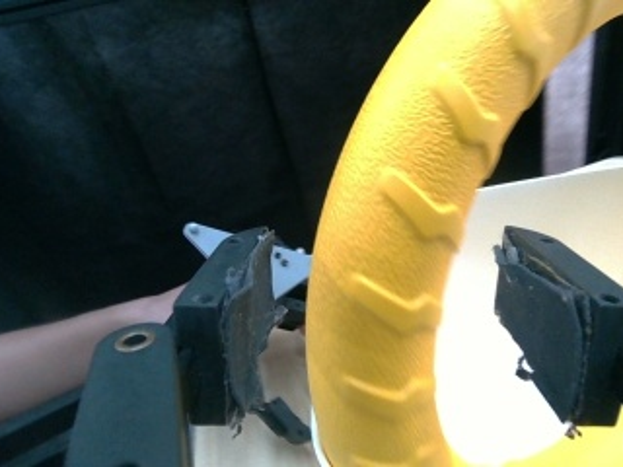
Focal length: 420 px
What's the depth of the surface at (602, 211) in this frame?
about 0.251 m

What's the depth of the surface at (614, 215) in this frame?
about 0.251 m

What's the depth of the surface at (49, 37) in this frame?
about 0.979 m

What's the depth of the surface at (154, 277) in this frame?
about 1.303 m

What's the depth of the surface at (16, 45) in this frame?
about 0.978 m

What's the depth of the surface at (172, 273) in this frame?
about 1.303 m

